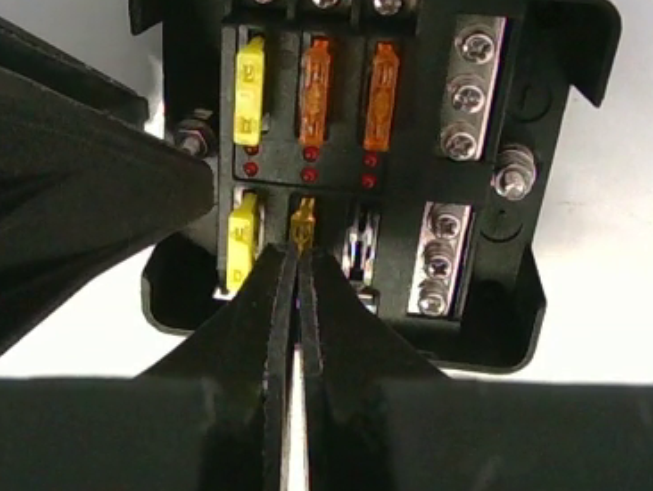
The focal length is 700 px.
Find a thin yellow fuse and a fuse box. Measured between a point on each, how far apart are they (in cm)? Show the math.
Thin yellow fuse: at (252, 58), depth: about 13.1 cm
Fuse box: at (370, 97), depth: about 13.3 cm
Gap across the image: about 2.3 cm
Depth gap = 13.3 - 13.1 = 0.2 cm
Total distance = sqrt(gap across the image^2 + depth gap^2) = sqrt(2.3^2 + 0.2^2) = 2.3 cm
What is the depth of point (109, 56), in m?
0.167
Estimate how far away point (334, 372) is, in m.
0.079
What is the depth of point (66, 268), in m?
0.123
